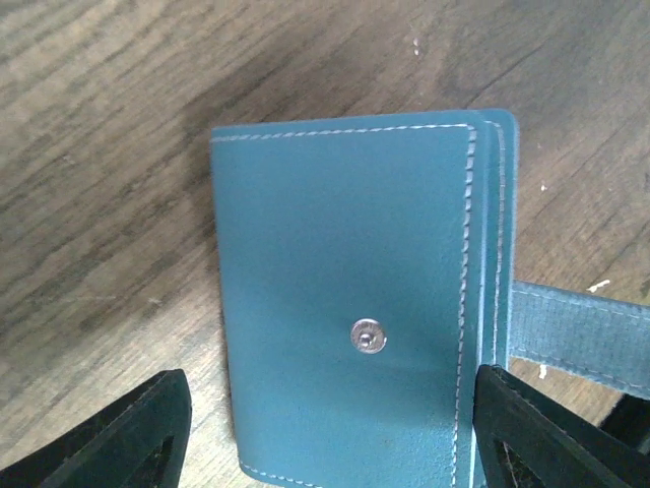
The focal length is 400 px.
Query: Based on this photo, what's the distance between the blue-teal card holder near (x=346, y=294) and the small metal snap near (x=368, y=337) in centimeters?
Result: About 1.2cm
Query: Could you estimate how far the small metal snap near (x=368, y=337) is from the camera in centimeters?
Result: About 9.9cm
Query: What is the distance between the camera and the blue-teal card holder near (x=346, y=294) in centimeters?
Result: About 9.9cm
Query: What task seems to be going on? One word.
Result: grasping
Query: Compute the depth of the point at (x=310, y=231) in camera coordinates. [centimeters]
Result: About 9.8cm
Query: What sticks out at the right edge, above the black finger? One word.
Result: strap
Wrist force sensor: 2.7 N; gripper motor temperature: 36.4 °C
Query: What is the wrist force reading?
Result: 2.7 N
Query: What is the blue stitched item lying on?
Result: a wooden surface
